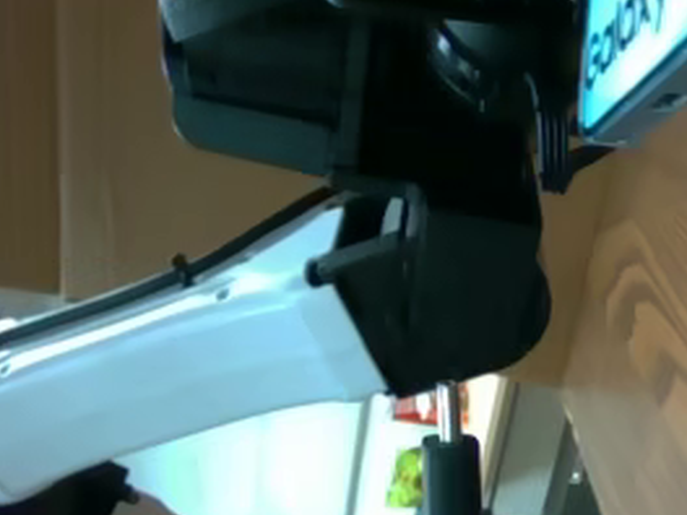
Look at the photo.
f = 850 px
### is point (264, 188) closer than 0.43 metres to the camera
nope

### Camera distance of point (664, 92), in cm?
~9.8 centimetres

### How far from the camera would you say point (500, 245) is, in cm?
~25.2 centimetres

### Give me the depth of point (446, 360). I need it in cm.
~27.6 centimetres

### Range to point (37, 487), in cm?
~34.7 centimetres

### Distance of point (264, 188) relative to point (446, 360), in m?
~0.714 metres

